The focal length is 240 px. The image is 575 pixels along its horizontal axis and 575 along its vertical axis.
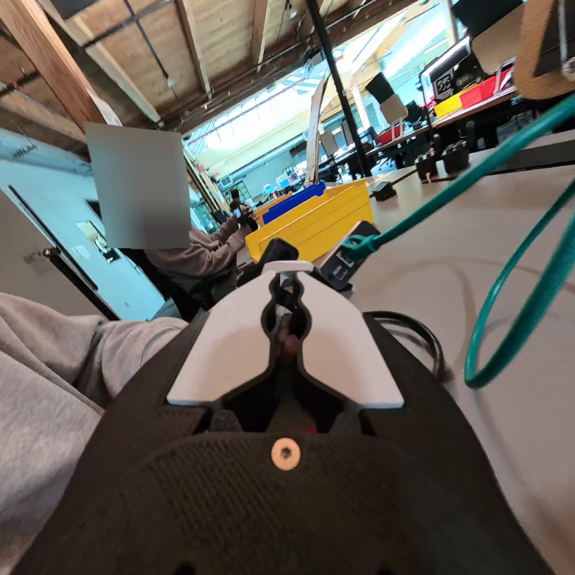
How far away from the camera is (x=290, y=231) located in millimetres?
500

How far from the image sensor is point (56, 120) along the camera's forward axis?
146.10 inches

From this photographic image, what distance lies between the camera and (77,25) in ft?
8.11

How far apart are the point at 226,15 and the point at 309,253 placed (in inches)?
211.14

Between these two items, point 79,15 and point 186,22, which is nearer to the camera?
point 79,15

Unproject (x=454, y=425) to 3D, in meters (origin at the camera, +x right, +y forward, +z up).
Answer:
(0.042, 0.060, -0.034)

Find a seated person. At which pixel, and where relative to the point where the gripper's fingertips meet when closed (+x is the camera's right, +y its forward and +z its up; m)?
[199, 255], offset (-0.402, 0.954, 0.140)

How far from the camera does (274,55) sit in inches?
190.98

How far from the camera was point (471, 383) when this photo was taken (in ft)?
0.41

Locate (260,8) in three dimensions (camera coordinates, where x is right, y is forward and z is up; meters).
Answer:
(-0.428, 3.813, 4.409)

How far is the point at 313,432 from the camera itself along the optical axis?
20.0 cm

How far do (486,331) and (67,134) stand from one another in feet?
19.24

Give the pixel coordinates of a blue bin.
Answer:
[292, 202]

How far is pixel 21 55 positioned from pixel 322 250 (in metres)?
4.56

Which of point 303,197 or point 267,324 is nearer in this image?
point 267,324

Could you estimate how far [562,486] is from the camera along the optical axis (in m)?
0.12

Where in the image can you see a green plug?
[358, 246]

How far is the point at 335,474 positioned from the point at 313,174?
127.7 cm

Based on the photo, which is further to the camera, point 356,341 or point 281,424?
point 281,424

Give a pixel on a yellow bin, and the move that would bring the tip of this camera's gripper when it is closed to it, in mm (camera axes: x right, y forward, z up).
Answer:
(314, 224), offset (58, 370, 128)

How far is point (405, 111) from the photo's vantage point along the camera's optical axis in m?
2.31

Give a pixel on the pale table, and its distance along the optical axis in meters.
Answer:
(435, 286), 0.280 meters
